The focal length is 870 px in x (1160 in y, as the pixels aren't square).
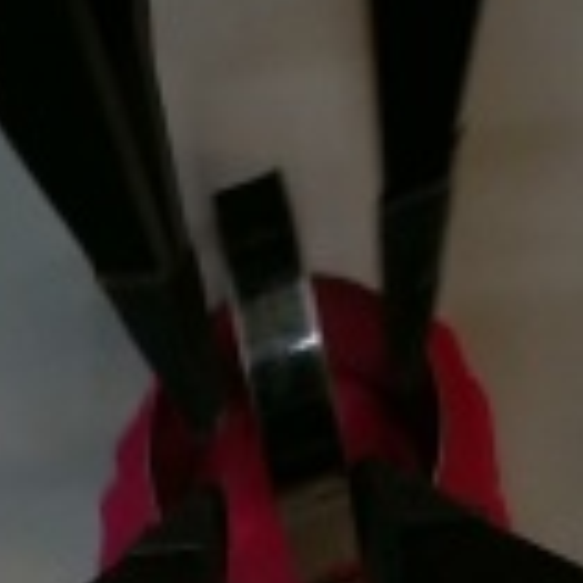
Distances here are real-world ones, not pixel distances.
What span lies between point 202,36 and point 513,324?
11.5 cm

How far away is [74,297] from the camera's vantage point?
0.761 ft

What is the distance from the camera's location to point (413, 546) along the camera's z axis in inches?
4.35

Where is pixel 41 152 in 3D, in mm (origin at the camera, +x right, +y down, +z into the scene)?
(-40, -17, 141)

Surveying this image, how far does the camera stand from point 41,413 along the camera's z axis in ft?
0.708

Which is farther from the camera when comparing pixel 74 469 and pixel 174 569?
pixel 74 469

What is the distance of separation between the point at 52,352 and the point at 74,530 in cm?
3.9

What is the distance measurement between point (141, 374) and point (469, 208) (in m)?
0.093

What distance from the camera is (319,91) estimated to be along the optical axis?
256 millimetres

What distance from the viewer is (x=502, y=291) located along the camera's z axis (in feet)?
0.730

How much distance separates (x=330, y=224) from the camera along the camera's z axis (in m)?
0.234

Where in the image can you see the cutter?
[274, 347]

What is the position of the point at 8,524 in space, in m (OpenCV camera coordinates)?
(-0.068, 0.042, 0.203)

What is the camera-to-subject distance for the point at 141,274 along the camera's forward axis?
151 mm

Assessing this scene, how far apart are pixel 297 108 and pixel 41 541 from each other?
11.6 cm

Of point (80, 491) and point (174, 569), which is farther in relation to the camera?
point (80, 491)

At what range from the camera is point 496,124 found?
0.812ft
